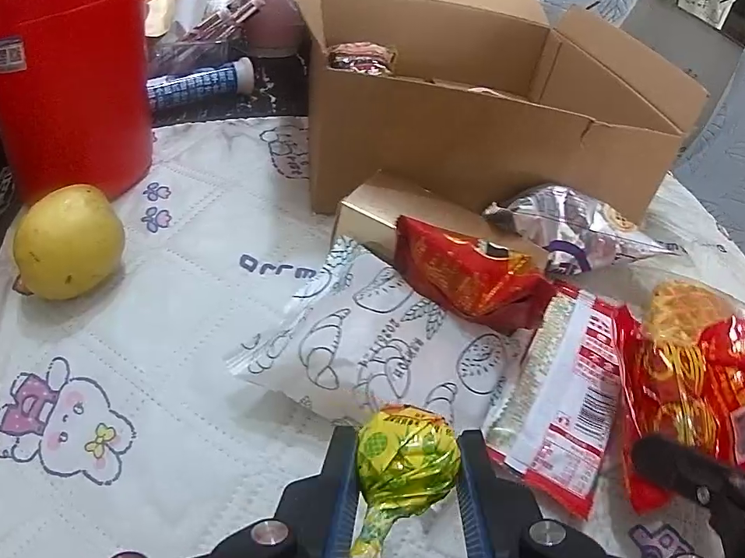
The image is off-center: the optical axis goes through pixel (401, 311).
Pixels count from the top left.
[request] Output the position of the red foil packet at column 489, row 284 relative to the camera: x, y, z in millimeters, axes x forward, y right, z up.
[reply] 176, 32, 12
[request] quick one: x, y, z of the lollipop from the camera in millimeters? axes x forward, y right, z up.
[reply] 105, 1, -30
